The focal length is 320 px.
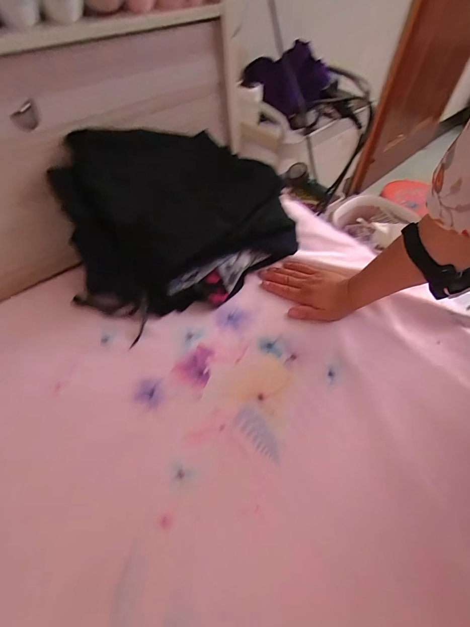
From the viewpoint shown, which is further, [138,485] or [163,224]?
[163,224]

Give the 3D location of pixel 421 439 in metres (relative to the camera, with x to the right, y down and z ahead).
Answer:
(0.247, 0.166, 0.426)

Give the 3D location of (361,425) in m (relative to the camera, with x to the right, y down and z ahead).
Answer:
(0.171, 0.152, 0.437)

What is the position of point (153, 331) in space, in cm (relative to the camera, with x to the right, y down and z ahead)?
(-12.4, 2.7, 49.3)

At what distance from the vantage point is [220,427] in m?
0.425

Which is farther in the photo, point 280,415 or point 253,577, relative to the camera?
point 280,415

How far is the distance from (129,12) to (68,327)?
0.461 m

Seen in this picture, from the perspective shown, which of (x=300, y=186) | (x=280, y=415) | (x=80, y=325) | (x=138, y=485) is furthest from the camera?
(x=300, y=186)

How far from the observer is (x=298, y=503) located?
37.8cm

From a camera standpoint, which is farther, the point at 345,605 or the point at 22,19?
the point at 22,19

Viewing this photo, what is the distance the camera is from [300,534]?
0.357m

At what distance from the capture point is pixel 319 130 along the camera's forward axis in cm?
74.9

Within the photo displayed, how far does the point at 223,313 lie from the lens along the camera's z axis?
1.749 ft

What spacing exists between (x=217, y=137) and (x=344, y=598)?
0.769m

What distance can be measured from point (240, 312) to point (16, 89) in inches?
16.97

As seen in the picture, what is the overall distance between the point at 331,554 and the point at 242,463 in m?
0.130

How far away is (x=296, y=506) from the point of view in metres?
0.376

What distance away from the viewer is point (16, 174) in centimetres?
45.5

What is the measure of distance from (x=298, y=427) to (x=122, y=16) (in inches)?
24.10

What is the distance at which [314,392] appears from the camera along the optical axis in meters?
0.461

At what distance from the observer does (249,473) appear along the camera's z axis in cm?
39.4

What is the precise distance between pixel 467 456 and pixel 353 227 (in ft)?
2.776

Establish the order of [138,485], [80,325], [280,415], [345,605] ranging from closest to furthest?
[345,605], [138,485], [280,415], [80,325]
